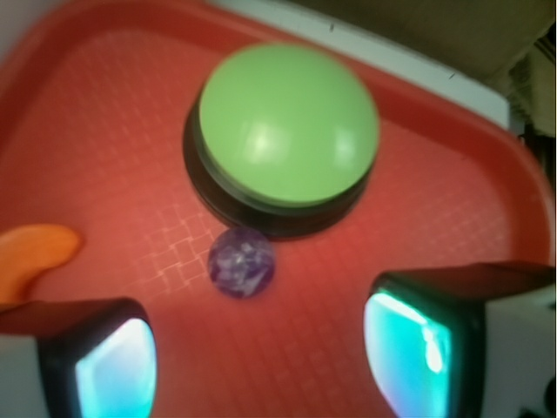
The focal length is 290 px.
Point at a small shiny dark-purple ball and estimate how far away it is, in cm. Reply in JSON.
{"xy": [243, 262], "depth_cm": 10.0}
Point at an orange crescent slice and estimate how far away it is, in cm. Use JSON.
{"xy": [34, 252], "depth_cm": 10.8}
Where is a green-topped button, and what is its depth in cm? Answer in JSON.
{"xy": [287, 122], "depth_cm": 10.4}
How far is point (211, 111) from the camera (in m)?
0.106
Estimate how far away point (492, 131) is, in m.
0.145
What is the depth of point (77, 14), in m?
0.139
